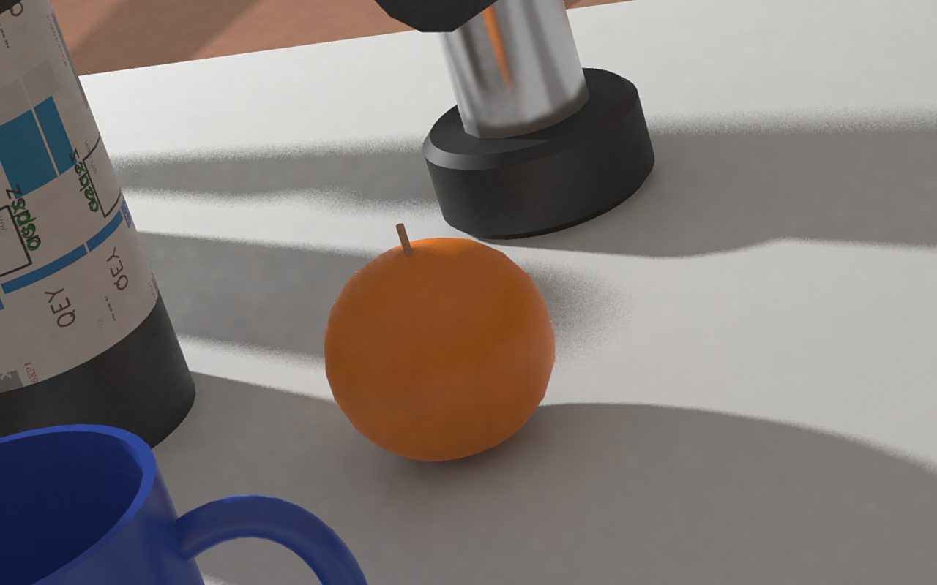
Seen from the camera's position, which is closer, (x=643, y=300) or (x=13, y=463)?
(x=13, y=463)

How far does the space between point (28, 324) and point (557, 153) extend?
202mm

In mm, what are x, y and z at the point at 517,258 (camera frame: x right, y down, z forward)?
(18, -12, 778)

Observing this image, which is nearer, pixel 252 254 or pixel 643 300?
pixel 643 300

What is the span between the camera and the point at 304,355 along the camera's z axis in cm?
75.5

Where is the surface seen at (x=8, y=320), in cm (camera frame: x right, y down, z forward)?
(-14.7, 0.9, 68.7)

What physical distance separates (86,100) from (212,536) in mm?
258

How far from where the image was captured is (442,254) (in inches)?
25.12

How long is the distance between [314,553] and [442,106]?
47.4 centimetres

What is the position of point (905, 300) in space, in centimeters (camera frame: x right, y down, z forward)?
(13.6, 0.3, 66.9)

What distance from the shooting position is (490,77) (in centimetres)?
78.0

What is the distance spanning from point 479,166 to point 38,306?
17.6cm

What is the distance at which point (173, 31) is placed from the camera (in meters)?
4.108

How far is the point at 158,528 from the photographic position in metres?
0.480

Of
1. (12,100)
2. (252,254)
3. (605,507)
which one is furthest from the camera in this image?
(252,254)

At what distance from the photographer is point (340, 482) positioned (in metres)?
0.665

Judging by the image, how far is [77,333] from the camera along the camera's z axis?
0.697 metres

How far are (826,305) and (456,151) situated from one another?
17.2cm

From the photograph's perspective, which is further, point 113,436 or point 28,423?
point 28,423

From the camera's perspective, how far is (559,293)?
0.742 metres

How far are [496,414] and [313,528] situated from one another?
146 mm

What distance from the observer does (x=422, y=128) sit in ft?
3.041

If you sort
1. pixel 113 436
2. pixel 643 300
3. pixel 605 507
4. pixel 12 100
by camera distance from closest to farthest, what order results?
pixel 113 436
pixel 605 507
pixel 12 100
pixel 643 300
